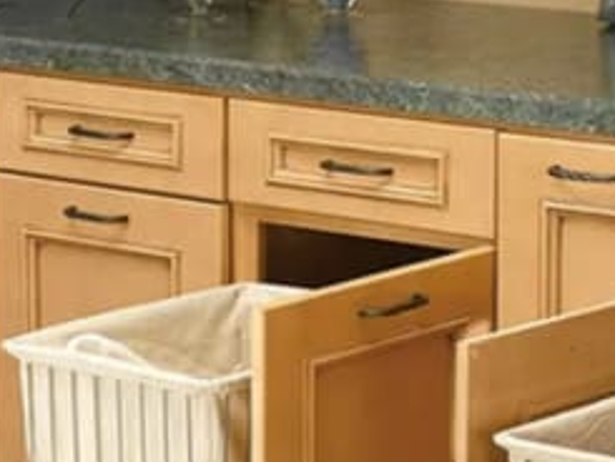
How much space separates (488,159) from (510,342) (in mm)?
459

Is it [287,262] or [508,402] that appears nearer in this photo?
[508,402]

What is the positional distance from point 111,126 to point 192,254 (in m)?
0.20

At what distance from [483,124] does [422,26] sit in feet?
1.69

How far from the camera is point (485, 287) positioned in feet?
11.6

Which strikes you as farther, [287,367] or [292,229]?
[292,229]

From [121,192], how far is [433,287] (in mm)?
572

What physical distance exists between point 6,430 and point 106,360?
69 cm

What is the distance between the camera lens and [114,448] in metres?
3.42

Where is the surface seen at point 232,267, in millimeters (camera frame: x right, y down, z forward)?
(-93, 45, 3797)

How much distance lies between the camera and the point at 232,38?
3913 mm

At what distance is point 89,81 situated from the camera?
387 cm

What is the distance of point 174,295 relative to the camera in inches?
152

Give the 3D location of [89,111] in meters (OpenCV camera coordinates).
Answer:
(-0.27, -0.15, 3.87)

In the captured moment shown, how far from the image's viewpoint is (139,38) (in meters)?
3.90

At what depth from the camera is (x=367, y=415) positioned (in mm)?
3390

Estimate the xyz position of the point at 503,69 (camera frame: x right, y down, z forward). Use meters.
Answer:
(0.23, -0.19, 3.64)

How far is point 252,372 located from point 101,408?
253 mm

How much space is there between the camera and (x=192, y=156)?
379cm

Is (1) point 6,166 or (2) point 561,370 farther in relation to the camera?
(1) point 6,166

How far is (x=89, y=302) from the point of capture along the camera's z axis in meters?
3.94
